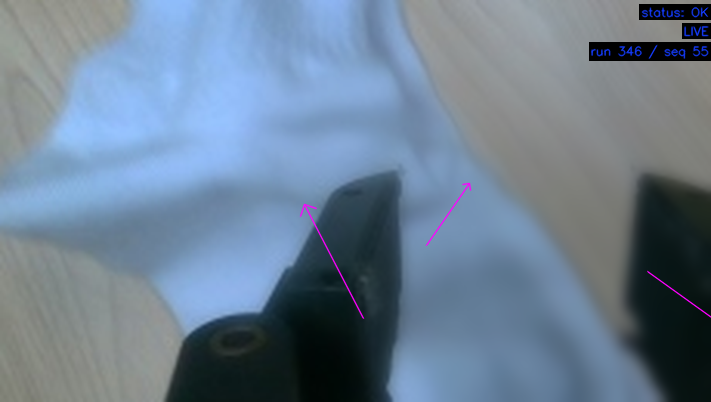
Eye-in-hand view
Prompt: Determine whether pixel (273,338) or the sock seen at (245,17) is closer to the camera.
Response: pixel (273,338)

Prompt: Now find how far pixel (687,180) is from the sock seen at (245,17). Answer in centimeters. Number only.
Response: 12.6

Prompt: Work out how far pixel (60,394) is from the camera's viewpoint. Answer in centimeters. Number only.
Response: 17.5

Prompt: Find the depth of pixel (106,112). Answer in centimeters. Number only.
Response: 18.3

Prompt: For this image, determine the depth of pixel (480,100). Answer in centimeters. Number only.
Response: 17.9

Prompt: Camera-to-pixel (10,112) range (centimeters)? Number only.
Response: 18.7

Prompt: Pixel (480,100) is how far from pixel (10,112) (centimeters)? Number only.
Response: 12.2

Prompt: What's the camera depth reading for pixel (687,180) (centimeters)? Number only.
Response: 17.2

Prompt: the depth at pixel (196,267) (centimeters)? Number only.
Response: 17.4

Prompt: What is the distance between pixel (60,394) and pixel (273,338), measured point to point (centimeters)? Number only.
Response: 12.4

